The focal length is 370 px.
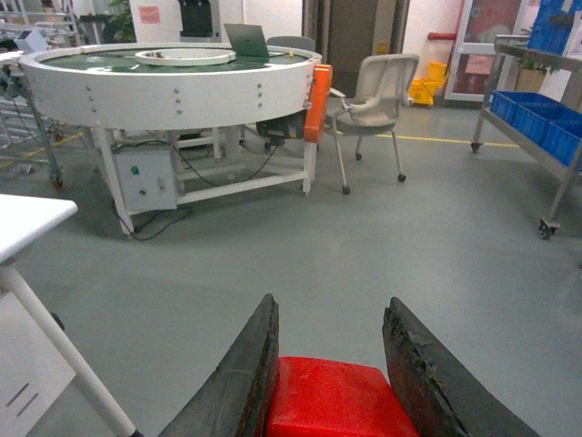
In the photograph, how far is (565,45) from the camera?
2.159 meters

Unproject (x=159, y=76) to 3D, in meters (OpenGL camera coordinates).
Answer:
(-0.570, 0.637, -1.528)

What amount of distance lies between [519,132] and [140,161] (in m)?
2.415

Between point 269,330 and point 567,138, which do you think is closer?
point 269,330

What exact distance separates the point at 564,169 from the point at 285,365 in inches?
92.45

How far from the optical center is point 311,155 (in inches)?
91.80

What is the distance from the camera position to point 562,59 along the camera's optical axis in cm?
205.1

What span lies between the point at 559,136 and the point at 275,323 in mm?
2517

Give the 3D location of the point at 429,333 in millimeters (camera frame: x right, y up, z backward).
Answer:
(30, -24, -83)

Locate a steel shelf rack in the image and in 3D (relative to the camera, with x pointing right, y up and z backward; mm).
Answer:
(526, 143), at (1484, 548, -2327)

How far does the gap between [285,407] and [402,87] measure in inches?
98.22

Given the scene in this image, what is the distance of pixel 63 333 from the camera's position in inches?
32.77

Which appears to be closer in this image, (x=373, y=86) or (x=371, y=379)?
(x=371, y=379)

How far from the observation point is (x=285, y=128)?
2.095 metres

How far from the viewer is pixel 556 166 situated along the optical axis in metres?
2.000

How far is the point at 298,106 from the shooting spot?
1.975 metres

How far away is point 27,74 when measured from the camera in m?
1.702

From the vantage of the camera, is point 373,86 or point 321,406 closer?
point 321,406
